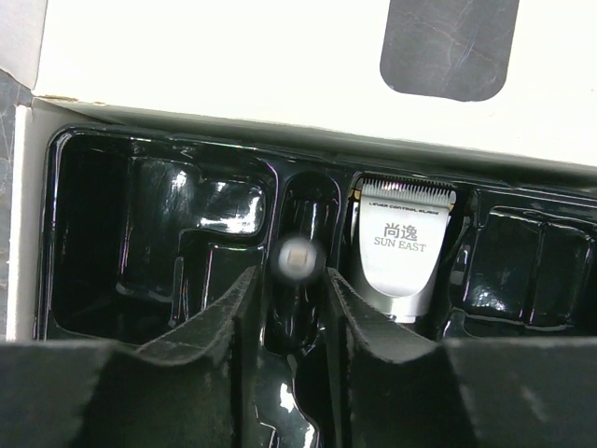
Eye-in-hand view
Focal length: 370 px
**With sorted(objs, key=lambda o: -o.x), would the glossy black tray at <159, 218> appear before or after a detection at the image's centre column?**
after

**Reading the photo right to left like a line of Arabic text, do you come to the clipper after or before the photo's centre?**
before

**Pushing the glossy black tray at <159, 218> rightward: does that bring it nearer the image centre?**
yes

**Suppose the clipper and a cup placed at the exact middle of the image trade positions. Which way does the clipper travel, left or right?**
left

